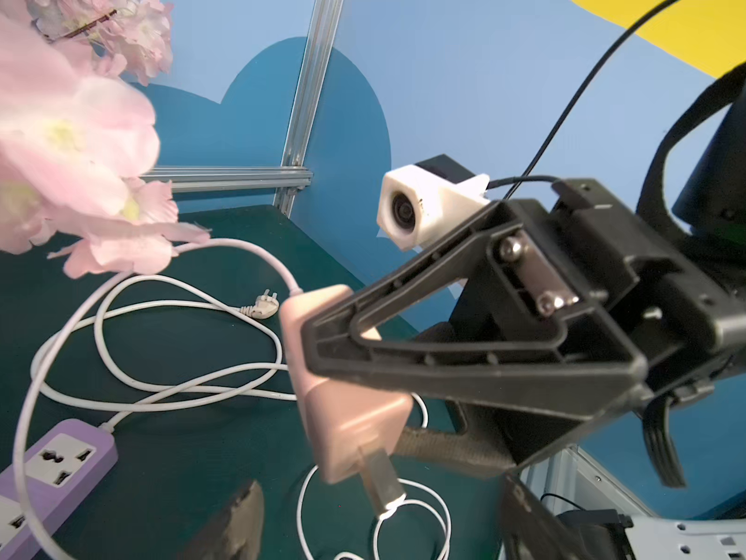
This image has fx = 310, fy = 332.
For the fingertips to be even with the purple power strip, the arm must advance 4.4 inches.
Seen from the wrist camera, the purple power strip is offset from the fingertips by 9.9 inches left.
